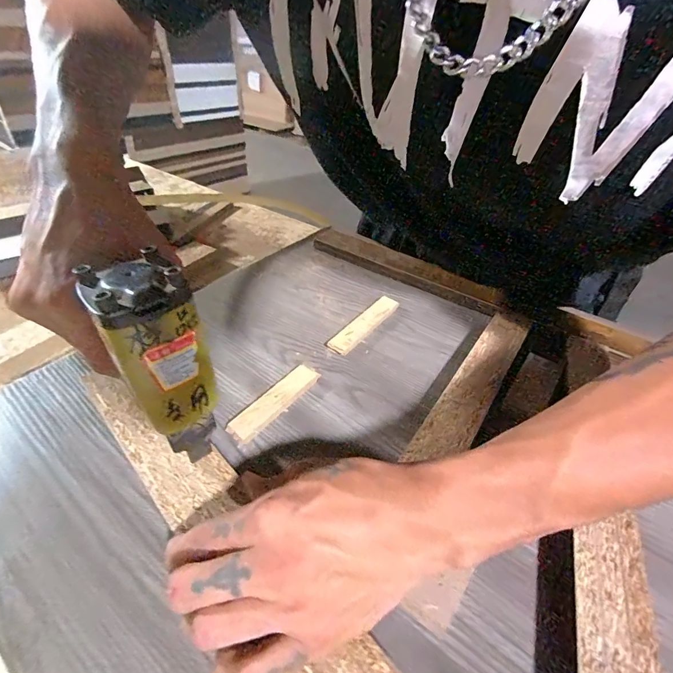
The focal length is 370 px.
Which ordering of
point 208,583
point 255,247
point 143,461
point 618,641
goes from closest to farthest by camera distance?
point 208,583, point 618,641, point 143,461, point 255,247

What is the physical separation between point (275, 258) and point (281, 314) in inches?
4.94

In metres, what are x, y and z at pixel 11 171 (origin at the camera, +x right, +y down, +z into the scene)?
(-0.440, -0.224, 0.494)

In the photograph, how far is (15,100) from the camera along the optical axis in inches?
45.47

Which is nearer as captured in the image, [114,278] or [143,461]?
[114,278]

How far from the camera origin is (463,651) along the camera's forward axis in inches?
8.13

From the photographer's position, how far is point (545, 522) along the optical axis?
0.599 ft

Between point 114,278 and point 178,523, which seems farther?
point 178,523

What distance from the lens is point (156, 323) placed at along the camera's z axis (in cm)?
16.9

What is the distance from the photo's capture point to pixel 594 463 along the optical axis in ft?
0.598

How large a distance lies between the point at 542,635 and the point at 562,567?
0.123 ft

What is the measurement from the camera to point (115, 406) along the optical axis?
291 mm

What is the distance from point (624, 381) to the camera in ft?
0.646

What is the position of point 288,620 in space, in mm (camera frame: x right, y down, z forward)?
(-22, 128, 170)

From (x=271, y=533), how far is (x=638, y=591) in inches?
8.03

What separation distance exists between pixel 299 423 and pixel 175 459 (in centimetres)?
10.0

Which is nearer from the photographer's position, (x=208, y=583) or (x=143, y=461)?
(x=208, y=583)

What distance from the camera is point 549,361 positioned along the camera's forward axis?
0.368 meters

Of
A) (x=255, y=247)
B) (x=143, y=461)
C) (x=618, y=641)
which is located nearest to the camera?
(x=618, y=641)

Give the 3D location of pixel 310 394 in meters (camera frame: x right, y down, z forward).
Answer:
(-0.025, 0.052, 0.341)

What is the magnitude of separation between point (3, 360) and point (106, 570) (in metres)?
0.243

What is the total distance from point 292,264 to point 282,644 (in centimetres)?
42.0

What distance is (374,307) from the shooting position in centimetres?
42.8
